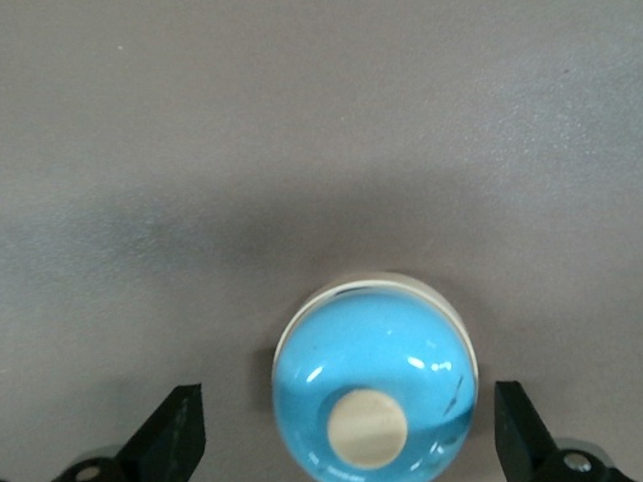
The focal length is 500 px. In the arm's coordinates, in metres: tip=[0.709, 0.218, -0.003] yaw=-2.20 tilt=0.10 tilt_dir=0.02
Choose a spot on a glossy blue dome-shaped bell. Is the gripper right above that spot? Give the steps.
Glossy blue dome-shaped bell: pixel (376, 368)
Going straight down, the gripper lands at: (348, 391)
Offset right in the picture ≈ 0.012 m
Offset up in the picture ≈ 0.020 m
Picture right, in the arm's axes = (cos(yaw), sin(yaw)) = (cos(-2.20), sin(-2.20)) = (-0.589, -0.808)
Picture up, in the arm's axes = (-sin(yaw), cos(yaw)) = (0.808, -0.589)
Move = offset right × picture right + offset up × picture up = 0.012 × (-0.589, -0.808) + 0.020 × (0.808, -0.589) = (0.009, -0.021) m
New position = tip + move = (0.709, 0.218) + (0.009, -0.021) = (0.718, 0.197) m
Length of the move = √(0.009² + (-0.021)²) = 0.023 m
Lined up (within 0.02 m)? 0.023 ≥ 0.02, so no
